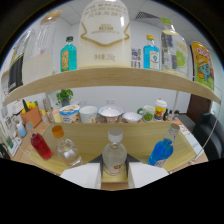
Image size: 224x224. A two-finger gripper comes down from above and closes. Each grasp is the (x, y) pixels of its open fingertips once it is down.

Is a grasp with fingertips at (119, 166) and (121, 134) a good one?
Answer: Yes

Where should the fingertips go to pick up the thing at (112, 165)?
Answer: [[99, 146], [131, 149]]

